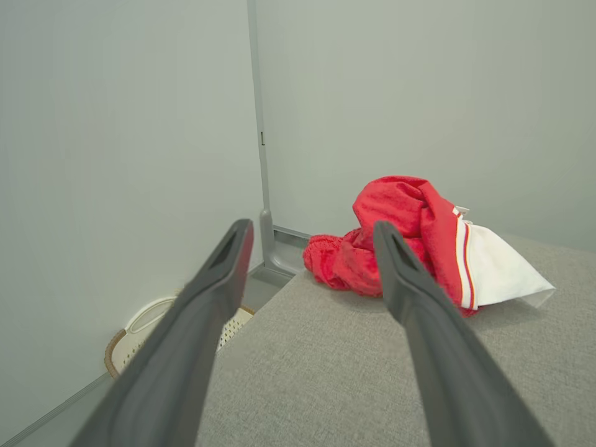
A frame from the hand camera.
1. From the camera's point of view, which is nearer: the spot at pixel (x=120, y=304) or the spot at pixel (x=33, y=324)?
the spot at pixel (x=33, y=324)
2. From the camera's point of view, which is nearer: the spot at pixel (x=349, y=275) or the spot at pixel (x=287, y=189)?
the spot at pixel (x=349, y=275)
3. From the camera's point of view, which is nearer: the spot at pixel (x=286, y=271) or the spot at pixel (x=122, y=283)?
the spot at pixel (x=122, y=283)
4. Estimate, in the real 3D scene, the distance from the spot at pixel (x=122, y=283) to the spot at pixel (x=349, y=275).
0.460 meters
